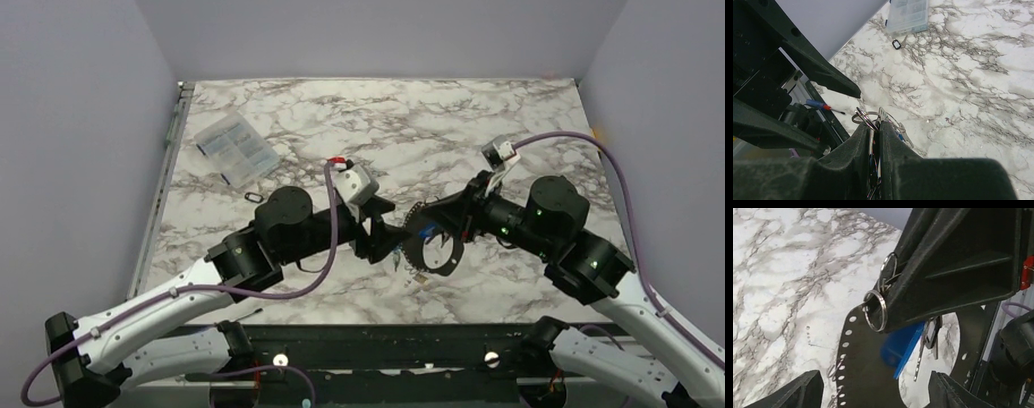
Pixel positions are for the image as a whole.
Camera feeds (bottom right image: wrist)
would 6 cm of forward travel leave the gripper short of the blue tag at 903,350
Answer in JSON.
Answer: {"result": false}
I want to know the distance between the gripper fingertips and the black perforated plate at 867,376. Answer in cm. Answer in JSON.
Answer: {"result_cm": 5.9}
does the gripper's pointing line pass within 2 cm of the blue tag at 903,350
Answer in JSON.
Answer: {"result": false}
